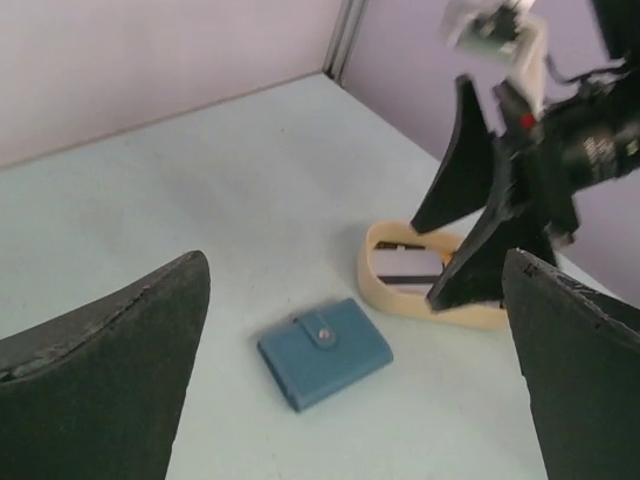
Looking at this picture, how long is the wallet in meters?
0.105
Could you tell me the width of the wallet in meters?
0.075
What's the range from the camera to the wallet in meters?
0.446
